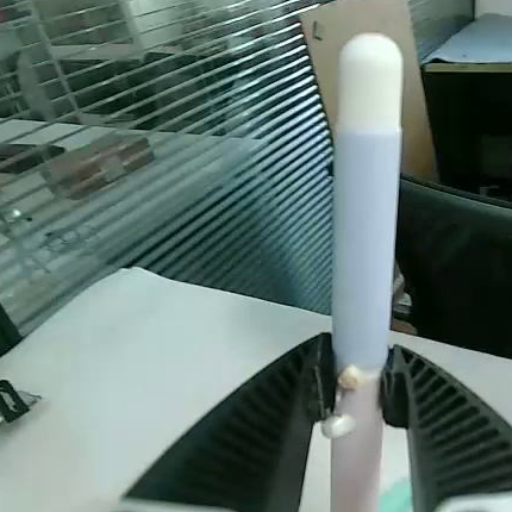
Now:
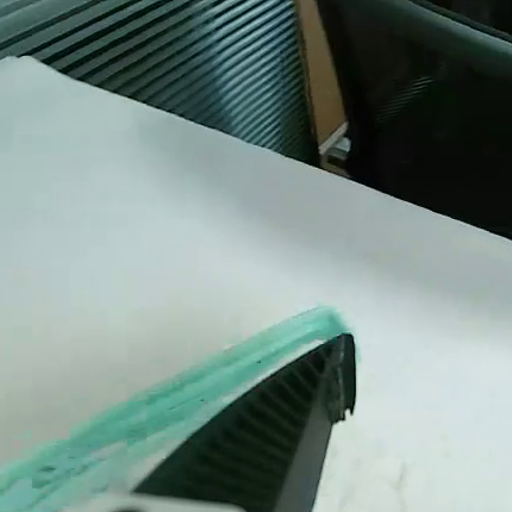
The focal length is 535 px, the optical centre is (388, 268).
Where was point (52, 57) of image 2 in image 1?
[155, 262]
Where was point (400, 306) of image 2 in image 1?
hidden
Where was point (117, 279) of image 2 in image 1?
hidden
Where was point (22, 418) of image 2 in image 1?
out of view
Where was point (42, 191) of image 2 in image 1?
[156, 380]
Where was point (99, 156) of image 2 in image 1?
[200, 343]
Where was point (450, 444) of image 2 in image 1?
out of view
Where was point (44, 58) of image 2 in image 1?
[148, 264]
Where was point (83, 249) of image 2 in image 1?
hidden
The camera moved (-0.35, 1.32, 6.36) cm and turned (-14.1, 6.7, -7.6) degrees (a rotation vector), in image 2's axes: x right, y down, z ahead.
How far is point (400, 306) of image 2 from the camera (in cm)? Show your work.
Same point in image 1: hidden, so can't triangulate
Estimated depth: about 44.9 cm
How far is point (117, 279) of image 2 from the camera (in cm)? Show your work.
Same point in image 1: hidden, so can't triangulate
Estimated depth: about 45.4 cm
